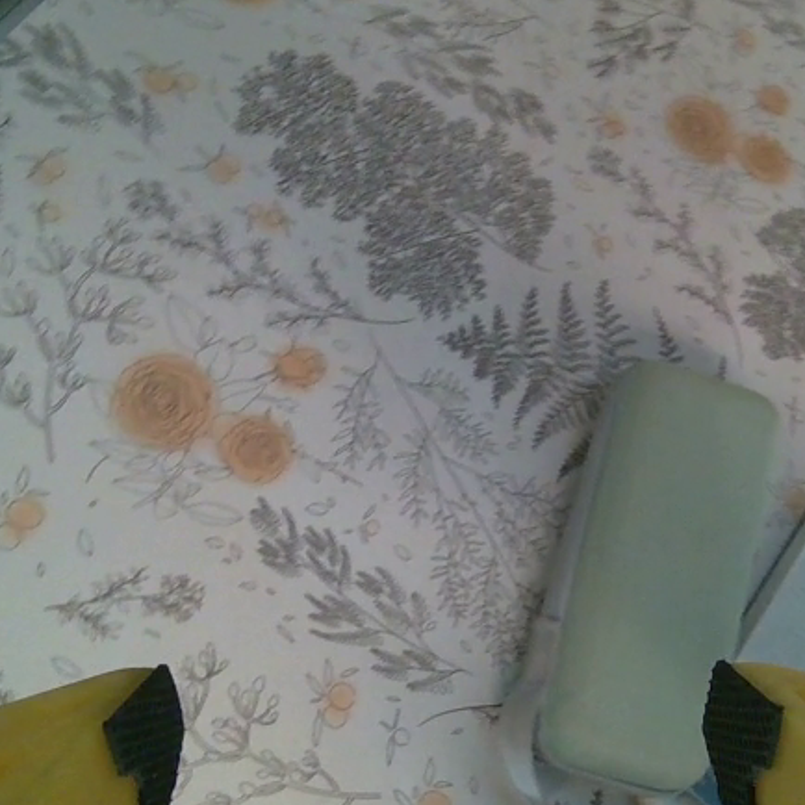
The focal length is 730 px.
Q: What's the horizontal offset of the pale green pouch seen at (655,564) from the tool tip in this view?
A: Right by 8.6 centimetres.
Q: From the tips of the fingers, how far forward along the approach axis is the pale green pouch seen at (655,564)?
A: 16.3 centimetres.
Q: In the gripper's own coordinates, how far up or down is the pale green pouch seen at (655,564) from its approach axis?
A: Down by 9.7 centimetres.
